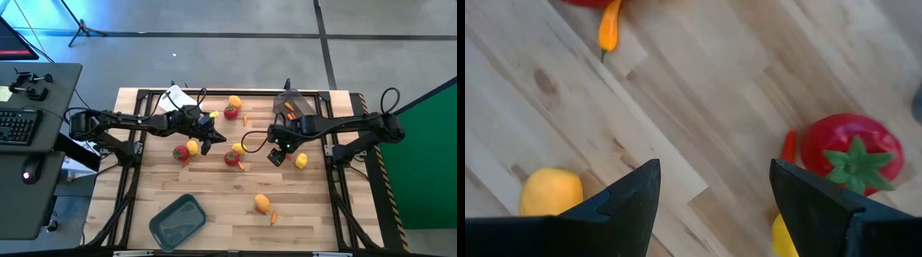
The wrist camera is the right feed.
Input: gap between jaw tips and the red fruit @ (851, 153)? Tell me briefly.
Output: Straight-line range from the fingertips to the red fruit @ (851, 153): 11.4 cm.
